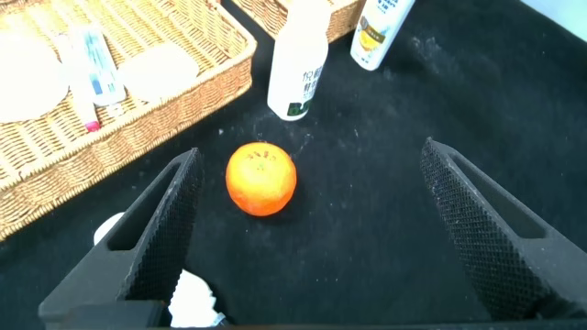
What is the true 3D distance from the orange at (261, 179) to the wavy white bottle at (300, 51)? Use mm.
About 139 mm

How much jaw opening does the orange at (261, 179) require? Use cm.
About 6.8 cm

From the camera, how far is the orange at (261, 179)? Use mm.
About 277 mm

